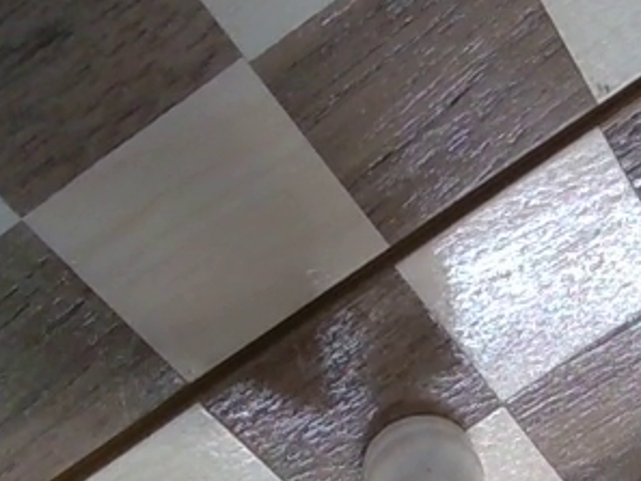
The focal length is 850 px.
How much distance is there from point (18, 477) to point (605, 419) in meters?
0.080

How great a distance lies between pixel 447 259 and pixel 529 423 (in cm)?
3.0

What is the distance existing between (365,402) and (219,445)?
20 mm

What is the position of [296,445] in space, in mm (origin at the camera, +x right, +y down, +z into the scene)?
(-3, 28, 115)

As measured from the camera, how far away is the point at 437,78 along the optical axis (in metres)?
0.097

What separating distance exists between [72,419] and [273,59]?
0.169ft

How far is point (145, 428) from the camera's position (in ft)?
0.368

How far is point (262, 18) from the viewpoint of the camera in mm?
94

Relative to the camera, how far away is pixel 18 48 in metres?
0.093

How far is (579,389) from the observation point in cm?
11.6

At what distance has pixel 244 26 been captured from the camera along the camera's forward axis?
0.094 m

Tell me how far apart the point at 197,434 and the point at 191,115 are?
4.2cm

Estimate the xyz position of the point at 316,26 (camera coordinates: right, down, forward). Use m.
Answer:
(0.000, -0.023, 0.094)

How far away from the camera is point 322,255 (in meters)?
0.105

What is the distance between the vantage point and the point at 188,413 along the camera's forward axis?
0.112m

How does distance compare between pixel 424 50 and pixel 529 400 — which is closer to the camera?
pixel 424 50

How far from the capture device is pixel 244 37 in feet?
0.309

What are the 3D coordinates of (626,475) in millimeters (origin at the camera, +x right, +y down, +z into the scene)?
(47, 36, 124)
